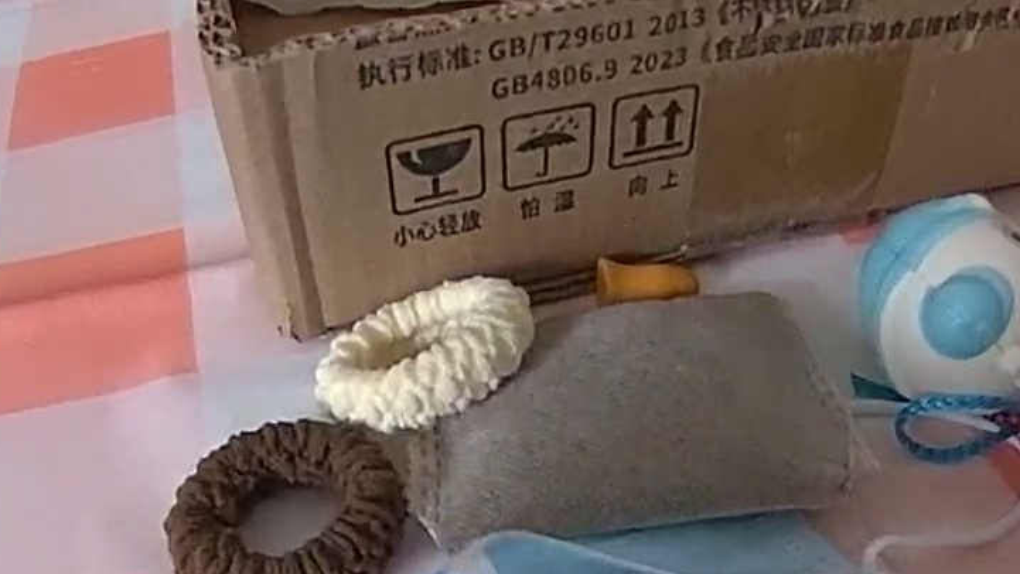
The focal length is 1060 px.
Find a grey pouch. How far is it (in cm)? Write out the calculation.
Pixel: (661, 410)
Edges: (395, 444), (836, 392)
Apparent size = √((836 − 395)² + (444 − 392)²) = 444 px
Real size ≈ 9.3 cm
Distance from the camera = focal length × real size / apparent size = 1060 × 9.3 / 444 = 22.2 cm
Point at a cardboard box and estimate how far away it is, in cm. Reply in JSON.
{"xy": [654, 110], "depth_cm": 21.6}
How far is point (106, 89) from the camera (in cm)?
32.0
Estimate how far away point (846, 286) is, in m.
0.252
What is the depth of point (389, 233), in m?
0.221
